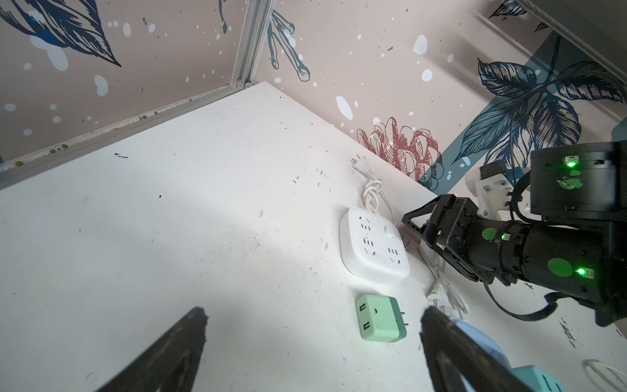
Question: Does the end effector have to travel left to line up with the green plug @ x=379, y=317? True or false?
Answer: False

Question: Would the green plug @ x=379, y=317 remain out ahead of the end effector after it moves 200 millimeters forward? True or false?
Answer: False

